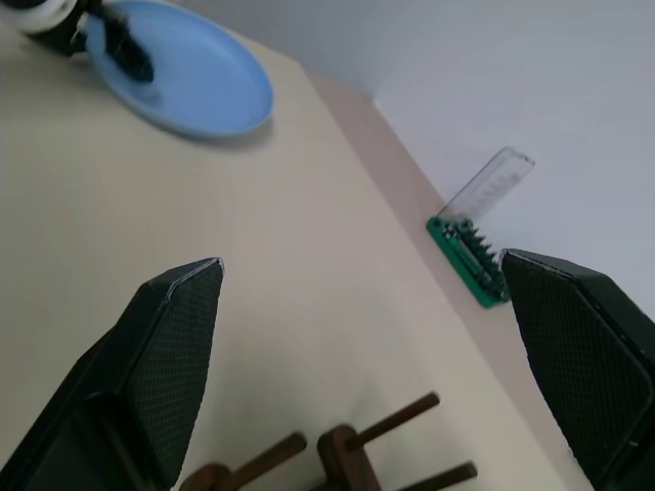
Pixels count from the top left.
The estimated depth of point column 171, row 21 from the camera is 18.2 in.
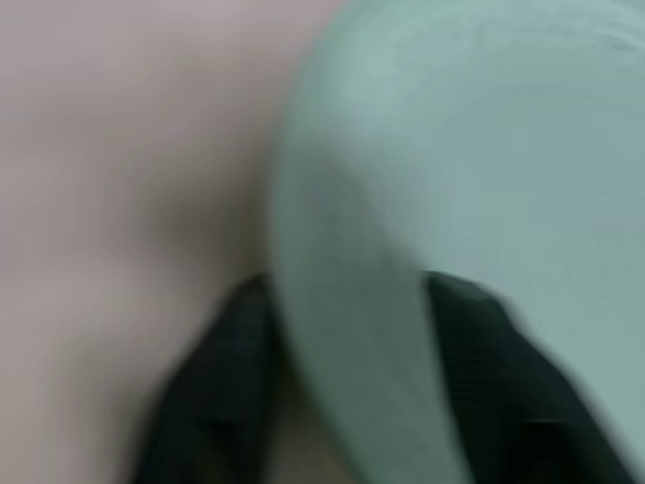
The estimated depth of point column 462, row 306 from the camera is 3.3 in.
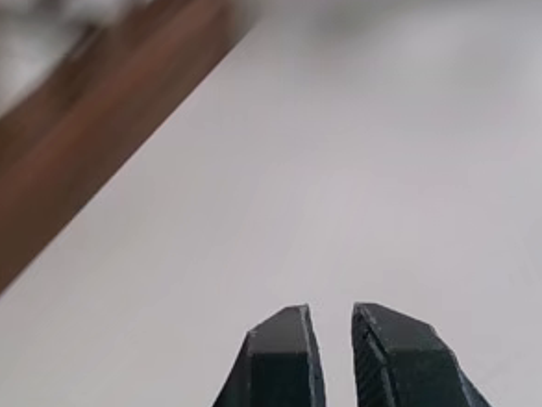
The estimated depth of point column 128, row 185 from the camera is 7.2 in.
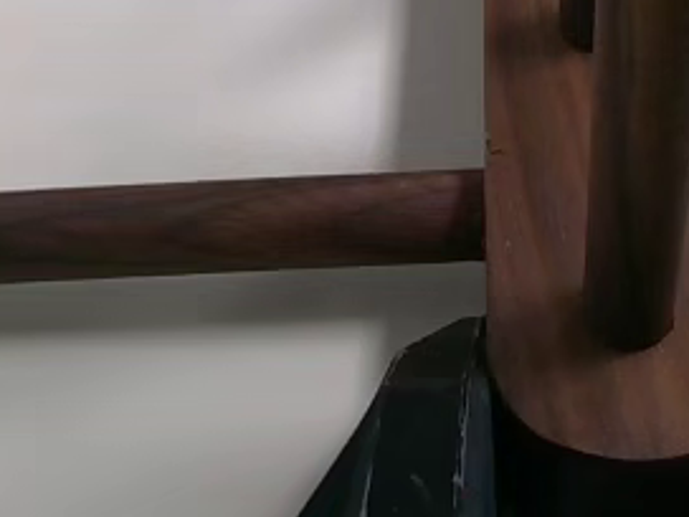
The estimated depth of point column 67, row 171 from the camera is 5.2 in.
